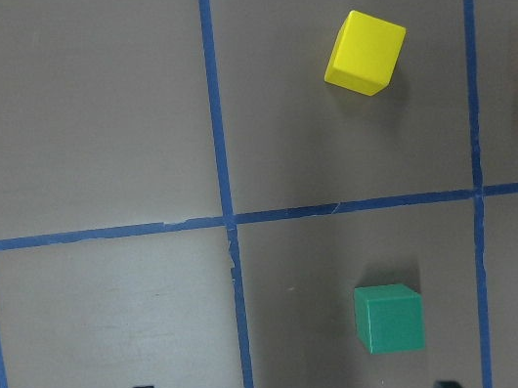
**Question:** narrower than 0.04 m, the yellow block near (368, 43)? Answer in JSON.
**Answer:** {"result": false}

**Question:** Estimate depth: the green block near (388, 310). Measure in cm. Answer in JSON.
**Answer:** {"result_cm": 39.5}

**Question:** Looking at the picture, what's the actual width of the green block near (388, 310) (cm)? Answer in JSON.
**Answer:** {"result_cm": 6.1}

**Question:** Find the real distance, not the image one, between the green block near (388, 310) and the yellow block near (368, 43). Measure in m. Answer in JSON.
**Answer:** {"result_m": 0.226}

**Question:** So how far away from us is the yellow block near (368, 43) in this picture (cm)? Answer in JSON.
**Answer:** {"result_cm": 37.4}

